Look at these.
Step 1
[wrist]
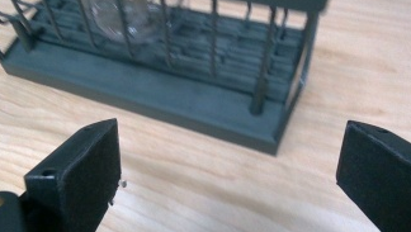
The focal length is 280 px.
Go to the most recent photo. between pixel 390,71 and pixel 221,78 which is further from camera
pixel 390,71
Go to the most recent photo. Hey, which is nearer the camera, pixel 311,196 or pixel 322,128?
Pixel 311,196, it seems.
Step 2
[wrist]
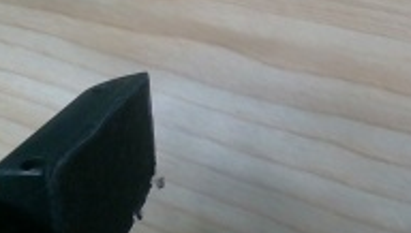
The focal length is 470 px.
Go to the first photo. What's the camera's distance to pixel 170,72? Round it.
I'd say 20 cm.
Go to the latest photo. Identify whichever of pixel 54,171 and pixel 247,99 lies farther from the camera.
Pixel 247,99 is the more distant one.
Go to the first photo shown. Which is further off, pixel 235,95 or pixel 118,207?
Looks like pixel 235,95.
